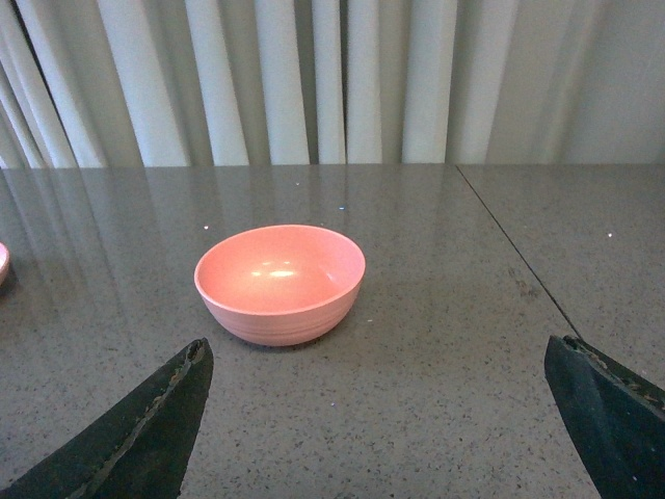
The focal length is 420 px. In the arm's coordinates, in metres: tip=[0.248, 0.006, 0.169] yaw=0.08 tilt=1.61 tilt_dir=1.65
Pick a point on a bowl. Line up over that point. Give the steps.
Bowl: at (278, 282)
Spot straight below the gripper: below the picture
Gap right in the picture ~ -0.066 m
Gap up in the picture ~ 0.259 m
Picture right, in the arm's axes = (cos(yaw), sin(yaw)) = (cos(0.08), sin(0.08)) = (0.997, 0.080)
Picture up, in the arm's axes = (-sin(yaw), cos(yaw)) = (-0.080, 0.997)
Move = gap right * picture right + gap up * picture up = -0.066 * (0.997, 0.080) + 0.259 * (-0.080, 0.997) = (-0.087, 0.253) m
Goal = tip + move = (0.248, 0.006) + (-0.087, 0.253) = (0.161, 0.259) m
Length of the move = sqrt((-0.087)**2 + 0.253**2) = 0.268 m
Lined up before moving (within 0.02 m)? 0.268 >= 0.02, so no
